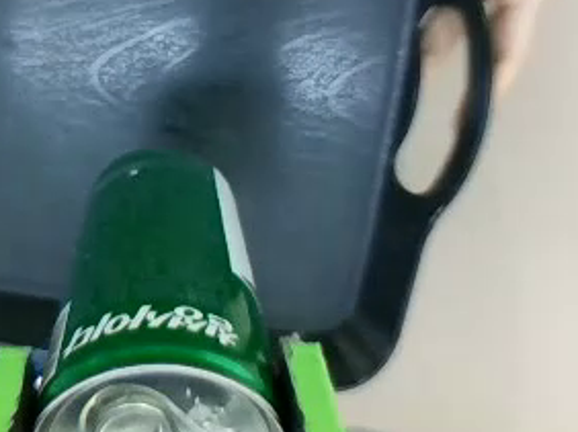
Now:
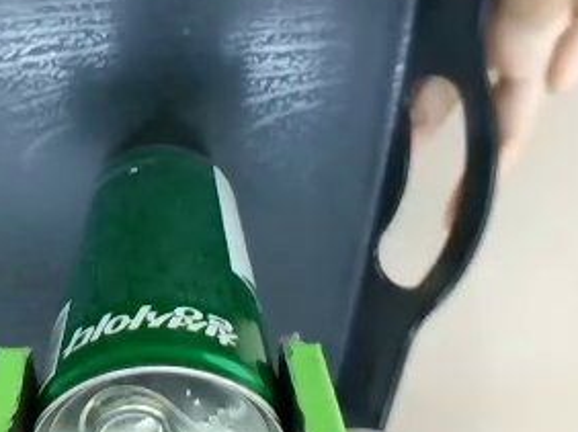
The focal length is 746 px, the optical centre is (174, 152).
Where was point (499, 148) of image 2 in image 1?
[495, 65]
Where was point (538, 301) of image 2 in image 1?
[557, 276]
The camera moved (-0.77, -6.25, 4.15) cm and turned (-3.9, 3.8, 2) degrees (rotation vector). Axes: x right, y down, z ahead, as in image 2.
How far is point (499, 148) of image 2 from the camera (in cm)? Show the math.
Same point in image 1: (495, 65)
Lens distortion: too large to triangulate
Depth by eye ≈ 26.6 cm
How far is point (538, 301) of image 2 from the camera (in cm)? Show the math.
Same point in image 1: (557, 276)
Lens distortion: too large to triangulate
Depth by eye ≈ 51.8 cm
